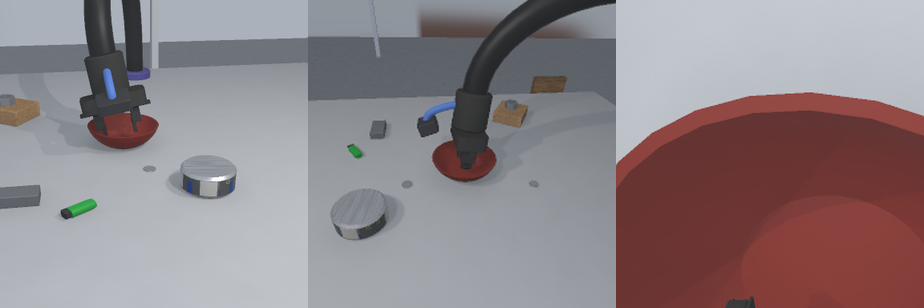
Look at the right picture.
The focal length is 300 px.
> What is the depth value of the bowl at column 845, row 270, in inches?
about 3.6 inches
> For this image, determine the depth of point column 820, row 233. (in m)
about 0.093 meters
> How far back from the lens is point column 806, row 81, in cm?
about 9.0 centimeters
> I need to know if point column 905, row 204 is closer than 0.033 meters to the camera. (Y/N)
N
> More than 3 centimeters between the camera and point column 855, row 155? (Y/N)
Y
